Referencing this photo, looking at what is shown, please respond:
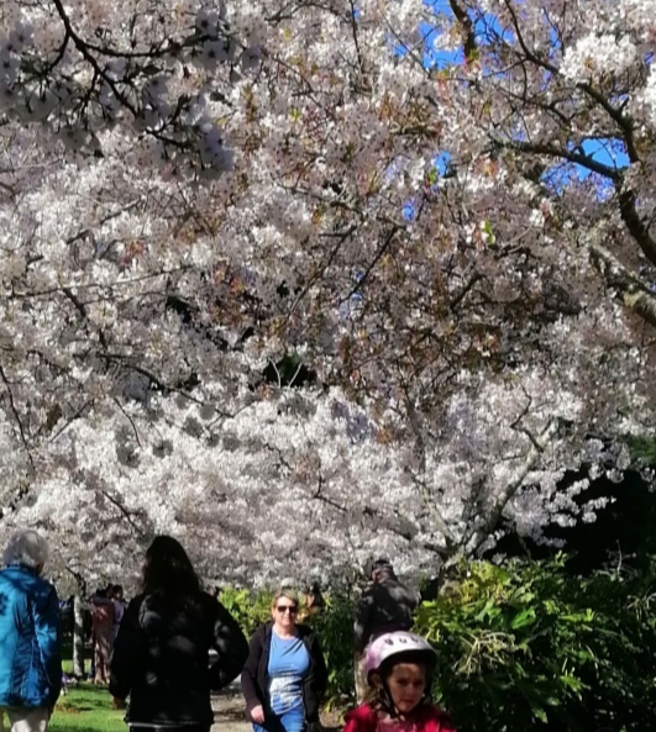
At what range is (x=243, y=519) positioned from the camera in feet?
75.3

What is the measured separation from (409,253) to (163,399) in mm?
6647

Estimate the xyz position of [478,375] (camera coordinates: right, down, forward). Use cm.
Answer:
(128, 8, 1211)

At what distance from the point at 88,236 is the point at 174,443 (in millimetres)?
11016

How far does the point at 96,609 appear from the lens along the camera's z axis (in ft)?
91.7

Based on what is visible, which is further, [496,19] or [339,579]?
[339,579]

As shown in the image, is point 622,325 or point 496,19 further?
point 622,325

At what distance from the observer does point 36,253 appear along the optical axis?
320 inches

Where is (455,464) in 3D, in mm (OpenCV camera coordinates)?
(1885, 1467, 21050)

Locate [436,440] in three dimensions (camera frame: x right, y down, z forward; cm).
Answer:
(161, 110, 2098)

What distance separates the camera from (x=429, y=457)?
844 inches

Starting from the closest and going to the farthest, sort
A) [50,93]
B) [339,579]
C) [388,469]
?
[50,93], [388,469], [339,579]

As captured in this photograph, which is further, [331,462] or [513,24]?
[331,462]

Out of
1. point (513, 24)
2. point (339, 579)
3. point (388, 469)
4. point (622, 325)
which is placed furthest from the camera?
point (339, 579)

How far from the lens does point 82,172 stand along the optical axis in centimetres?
979

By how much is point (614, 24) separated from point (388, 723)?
4.28m

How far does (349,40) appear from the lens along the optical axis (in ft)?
28.3

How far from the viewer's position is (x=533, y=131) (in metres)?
8.09

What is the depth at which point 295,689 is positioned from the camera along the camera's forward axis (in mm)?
10131

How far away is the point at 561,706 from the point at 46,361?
12.3 feet

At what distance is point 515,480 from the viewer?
15842 millimetres

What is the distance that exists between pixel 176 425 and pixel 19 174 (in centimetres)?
851

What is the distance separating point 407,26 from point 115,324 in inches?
107
